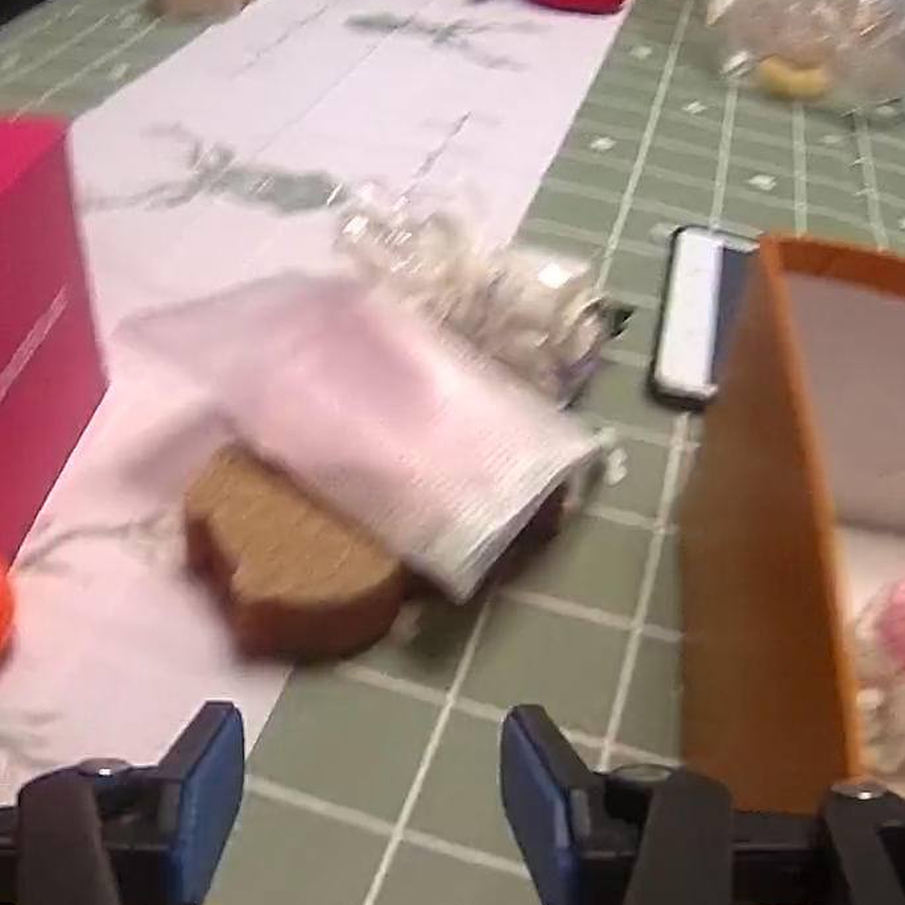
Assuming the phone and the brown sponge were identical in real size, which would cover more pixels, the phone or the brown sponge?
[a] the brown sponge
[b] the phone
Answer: a
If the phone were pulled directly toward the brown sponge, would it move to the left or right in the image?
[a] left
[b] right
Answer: a
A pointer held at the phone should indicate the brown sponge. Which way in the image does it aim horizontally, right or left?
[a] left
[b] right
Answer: a
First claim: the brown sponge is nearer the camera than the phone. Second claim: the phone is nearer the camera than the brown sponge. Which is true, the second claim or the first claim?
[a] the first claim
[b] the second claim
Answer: a
